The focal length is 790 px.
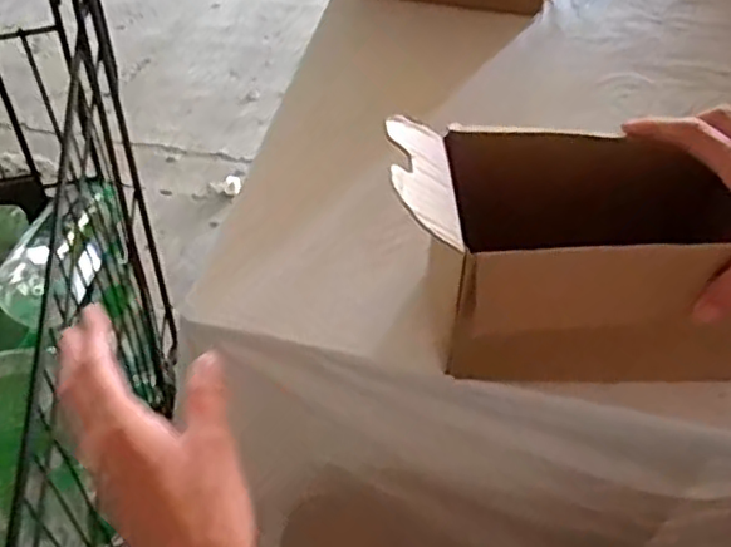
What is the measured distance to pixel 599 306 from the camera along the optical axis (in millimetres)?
467

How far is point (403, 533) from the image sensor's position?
2.706 feet

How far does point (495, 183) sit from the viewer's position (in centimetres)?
50.4

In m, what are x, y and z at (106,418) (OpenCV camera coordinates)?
(-0.122, 0.068, 0.368)

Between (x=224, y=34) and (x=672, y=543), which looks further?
(x=224, y=34)

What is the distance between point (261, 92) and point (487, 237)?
1528 millimetres

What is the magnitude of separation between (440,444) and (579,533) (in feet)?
0.705

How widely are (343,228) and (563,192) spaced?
0.654ft

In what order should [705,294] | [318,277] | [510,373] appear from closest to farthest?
1. [705,294]
2. [510,373]
3. [318,277]

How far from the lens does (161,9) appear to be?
218.7 cm

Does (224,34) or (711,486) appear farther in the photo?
(224,34)

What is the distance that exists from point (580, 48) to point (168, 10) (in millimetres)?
1675

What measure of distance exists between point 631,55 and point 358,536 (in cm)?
52.5

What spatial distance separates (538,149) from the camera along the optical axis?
507mm

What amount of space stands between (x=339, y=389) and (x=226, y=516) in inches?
9.94

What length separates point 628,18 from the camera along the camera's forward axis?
81.3cm

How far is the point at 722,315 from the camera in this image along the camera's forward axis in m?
0.466

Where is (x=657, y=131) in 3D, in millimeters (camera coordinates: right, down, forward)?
(180, -88, 490)

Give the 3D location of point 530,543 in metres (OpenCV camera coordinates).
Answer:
(0.167, 0.274, 0.801)

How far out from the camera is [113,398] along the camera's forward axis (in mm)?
376

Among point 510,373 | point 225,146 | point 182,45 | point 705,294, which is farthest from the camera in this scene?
point 182,45

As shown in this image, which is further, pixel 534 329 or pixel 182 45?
pixel 182 45

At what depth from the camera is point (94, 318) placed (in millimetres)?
428
